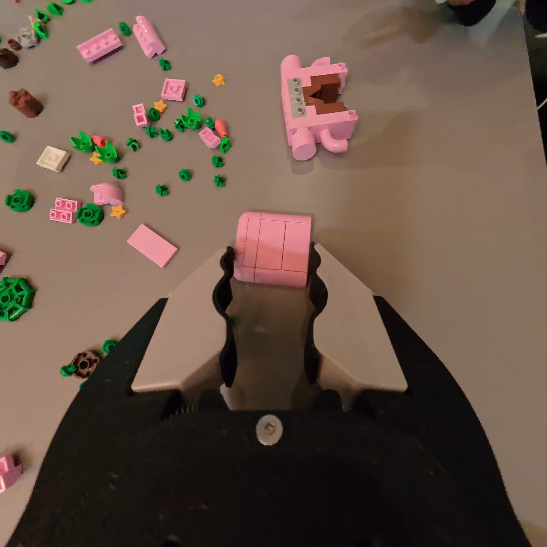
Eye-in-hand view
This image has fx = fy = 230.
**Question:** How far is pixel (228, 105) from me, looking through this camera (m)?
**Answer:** 0.178 m

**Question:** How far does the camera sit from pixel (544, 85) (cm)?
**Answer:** 18.6 cm

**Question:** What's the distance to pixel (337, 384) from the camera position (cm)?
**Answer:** 6.8 cm

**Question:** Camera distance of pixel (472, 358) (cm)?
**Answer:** 13.5 cm

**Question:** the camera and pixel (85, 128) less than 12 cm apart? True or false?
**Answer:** False

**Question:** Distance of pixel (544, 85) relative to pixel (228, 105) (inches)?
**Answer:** 10.1 in

